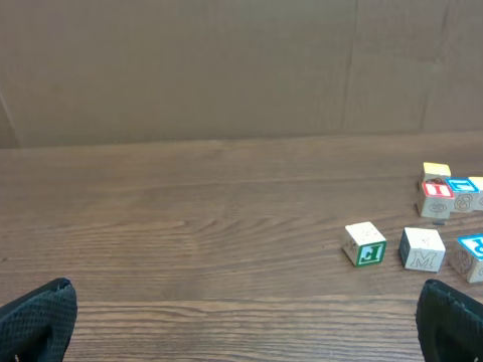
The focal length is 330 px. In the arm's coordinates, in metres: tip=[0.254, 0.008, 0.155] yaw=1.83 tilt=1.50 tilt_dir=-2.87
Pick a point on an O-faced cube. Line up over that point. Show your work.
O-faced cube: at (478, 256)
Spot straight below the gripper: below the image
Offset right in the image ≈ 0.205 m
Offset up in the image ≈ 0.152 m
Image right, in the arm's axes = (cos(yaw), sin(yaw)) = (cos(1.83), sin(1.83)) = (-0.256, 0.967)
Image up, in the arm's axes = (-sin(yaw), cos(yaw)) = (-0.967, -0.256)
Move = offset right × image right + offset up × image up = 0.205 × (-0.256, 0.967) + 0.152 × (-0.967, -0.256) = (-0.199, 0.159) m
Goal = tip + move = (0.254, 0.008) + (-0.199, 0.159) = (0.055, 0.167) m
Distance to move = √((-0.199)² + 0.159²) = 0.255 m
Lined up before the move (within 0.02 m)? 0.255 ≥ 0.02, so no
